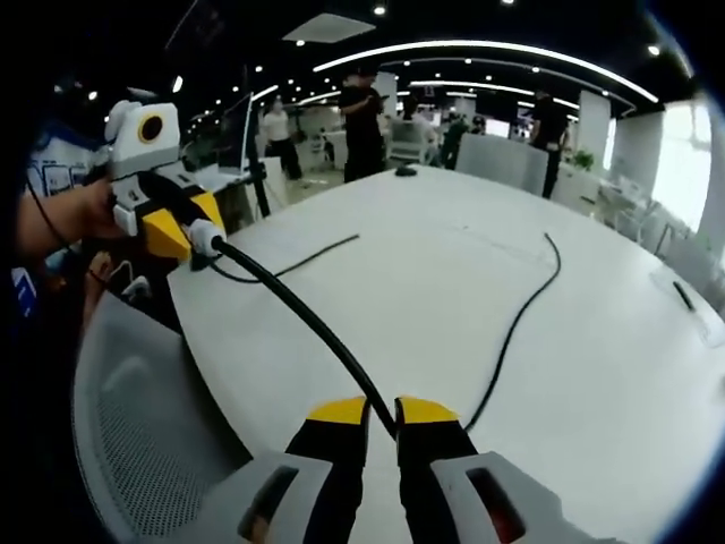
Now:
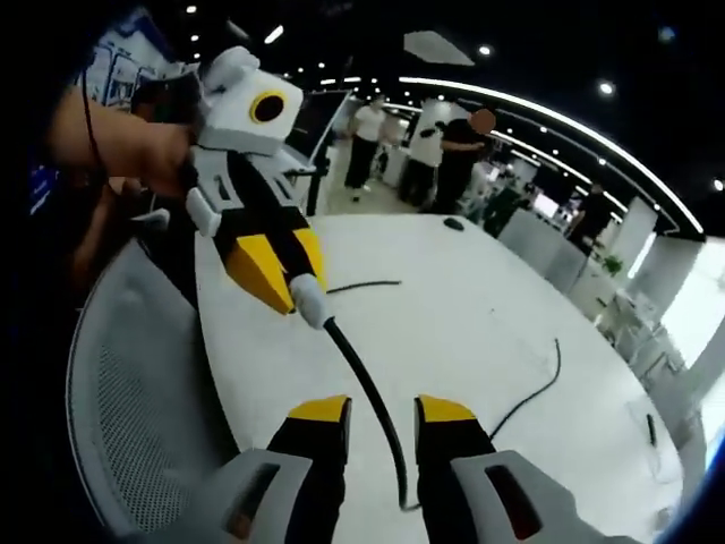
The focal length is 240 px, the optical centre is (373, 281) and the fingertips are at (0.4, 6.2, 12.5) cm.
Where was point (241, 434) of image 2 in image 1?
[253, 440]
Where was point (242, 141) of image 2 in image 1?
[144, 161]
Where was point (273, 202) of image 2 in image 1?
[175, 188]
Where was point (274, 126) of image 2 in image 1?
[163, 139]
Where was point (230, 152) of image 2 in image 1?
[139, 173]
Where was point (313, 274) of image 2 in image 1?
[206, 219]
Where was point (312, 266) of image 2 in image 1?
[206, 215]
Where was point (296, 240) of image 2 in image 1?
[192, 203]
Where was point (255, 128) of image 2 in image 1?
[149, 147]
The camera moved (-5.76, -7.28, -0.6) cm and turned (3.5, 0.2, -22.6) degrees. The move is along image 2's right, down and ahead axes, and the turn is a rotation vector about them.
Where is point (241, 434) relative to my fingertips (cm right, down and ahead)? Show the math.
Match in image 1: (253, 440)
Lens distortion: too large to triangulate
Estimated depth: about 20.3 cm
Right of the camera: about -15.1 cm
Down from the camera: about 17.5 cm
Offset = (right, down, depth) - fingertips = (-15.1, 17.5, 20.3) - (0.4, 6.2, 12.5) = (-15.5, 11.3, 7.8) cm
Between the fingers? no
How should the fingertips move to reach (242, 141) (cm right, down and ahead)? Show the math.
Match in image 1: (144, 161)
Lens distortion: too large to triangulate
Estimated depth: about 13.8 cm
Right of the camera: about -9.8 cm
Down from the camera: about -10.6 cm
Offset = (right, down, depth) - fingertips = (-9.8, -10.6, 13.8) - (0.4, 6.2, 12.5) = (-10.2, -16.8, 1.3) cm
Between the fingers? no
